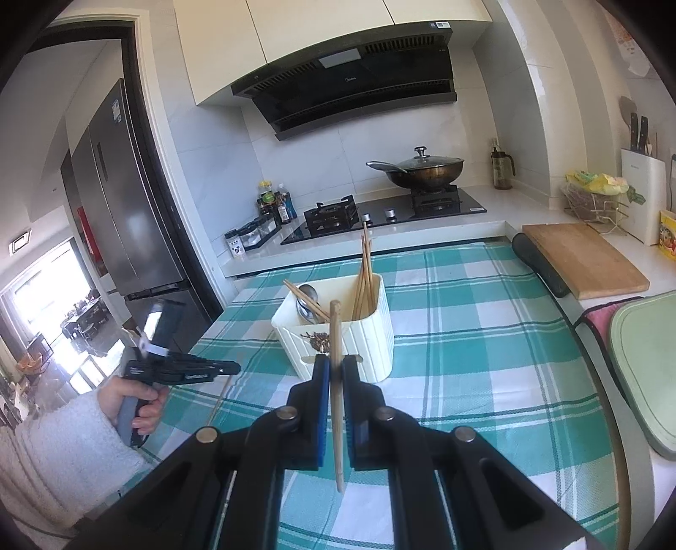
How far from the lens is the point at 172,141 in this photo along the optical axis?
0.717 metres

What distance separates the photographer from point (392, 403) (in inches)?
13.37

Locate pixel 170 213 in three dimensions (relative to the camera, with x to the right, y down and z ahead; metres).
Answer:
(-0.617, -0.301, 0.812)

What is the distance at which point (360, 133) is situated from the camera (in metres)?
1.094

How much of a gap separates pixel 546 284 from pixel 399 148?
96.4 cm

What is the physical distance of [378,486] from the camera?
0.781 ft

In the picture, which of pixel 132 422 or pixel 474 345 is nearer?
pixel 132 422

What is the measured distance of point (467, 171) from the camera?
105.4cm

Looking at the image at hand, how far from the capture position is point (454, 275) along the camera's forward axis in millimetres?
568

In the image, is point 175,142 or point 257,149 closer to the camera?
point 175,142

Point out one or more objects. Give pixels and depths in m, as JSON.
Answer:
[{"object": "spoon", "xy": [310, 290], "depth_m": 0.458}]

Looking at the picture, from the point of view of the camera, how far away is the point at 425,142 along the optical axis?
3.414ft

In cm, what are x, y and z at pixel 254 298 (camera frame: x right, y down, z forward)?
(-24.4, 1.6, 77.8)

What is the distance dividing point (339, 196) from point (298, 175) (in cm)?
25.0

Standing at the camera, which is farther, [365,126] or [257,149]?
[257,149]

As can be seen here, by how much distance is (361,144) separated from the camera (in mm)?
1125

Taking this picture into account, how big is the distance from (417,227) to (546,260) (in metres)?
0.413

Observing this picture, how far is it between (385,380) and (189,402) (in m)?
0.389
